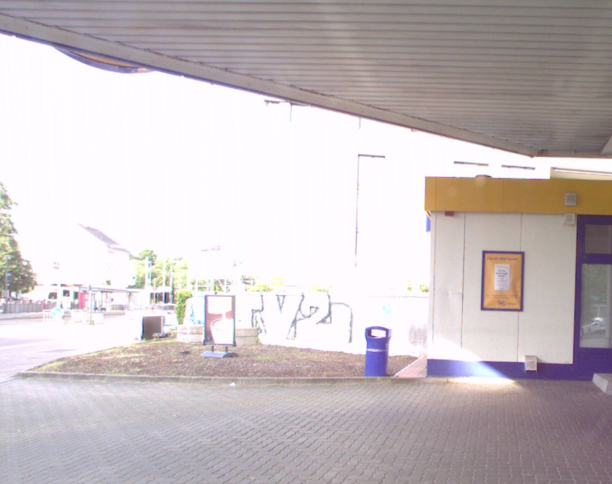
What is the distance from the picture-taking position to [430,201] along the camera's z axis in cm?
924

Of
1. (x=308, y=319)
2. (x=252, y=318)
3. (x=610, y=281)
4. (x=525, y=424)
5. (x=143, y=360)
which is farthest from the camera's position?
(x=252, y=318)

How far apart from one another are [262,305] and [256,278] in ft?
66.1

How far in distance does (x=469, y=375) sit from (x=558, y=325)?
6.01 ft

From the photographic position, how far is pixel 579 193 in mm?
8396

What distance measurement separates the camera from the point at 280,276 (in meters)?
41.2

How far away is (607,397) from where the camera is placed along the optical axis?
21.8 feet

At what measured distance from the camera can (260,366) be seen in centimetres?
1170

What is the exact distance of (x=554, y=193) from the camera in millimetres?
8530

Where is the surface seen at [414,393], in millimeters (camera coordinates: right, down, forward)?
(1653, 2309, 7965)

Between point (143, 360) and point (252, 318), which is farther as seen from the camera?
point (252, 318)

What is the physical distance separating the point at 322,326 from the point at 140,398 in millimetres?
8104

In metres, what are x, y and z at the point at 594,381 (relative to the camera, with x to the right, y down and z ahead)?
(4.79, 2.27, 7.78)

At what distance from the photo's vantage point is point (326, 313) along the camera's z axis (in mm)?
16961

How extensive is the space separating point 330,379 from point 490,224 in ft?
13.0

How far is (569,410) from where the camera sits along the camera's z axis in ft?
20.2

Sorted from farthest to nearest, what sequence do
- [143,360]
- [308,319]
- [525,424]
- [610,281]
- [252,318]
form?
[252,318] → [308,319] → [143,360] → [610,281] → [525,424]

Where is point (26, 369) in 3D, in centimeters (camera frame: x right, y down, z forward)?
(-636, 313, 1498)

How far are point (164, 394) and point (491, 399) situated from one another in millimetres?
5604

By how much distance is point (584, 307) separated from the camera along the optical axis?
325 inches

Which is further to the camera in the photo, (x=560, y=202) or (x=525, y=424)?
(x=560, y=202)

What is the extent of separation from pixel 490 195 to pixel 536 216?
911 mm

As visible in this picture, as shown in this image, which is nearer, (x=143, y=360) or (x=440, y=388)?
(x=440, y=388)
